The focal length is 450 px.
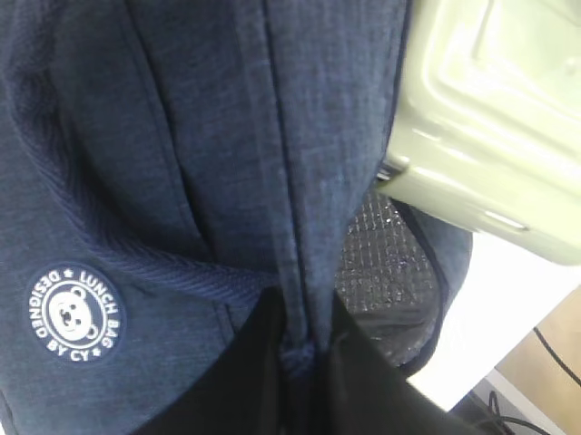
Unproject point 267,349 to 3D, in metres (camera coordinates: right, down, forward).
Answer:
(-0.005, 0.028, 0.086)

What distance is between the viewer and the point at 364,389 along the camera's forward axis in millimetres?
73

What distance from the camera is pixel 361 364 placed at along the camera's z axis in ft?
0.264

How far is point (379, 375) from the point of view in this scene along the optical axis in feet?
0.254

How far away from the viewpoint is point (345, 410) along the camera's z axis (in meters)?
0.067

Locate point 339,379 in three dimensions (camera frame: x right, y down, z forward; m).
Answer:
(0.008, 0.030, 0.076)

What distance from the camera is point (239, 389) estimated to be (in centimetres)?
7.3

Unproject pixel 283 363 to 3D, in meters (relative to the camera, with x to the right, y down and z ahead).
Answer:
(-0.001, 0.031, 0.086)

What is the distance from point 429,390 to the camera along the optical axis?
0.422m

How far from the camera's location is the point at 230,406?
0.068 meters

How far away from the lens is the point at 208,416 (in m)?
0.065

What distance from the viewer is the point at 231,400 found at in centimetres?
7.0

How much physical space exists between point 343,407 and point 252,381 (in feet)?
0.054
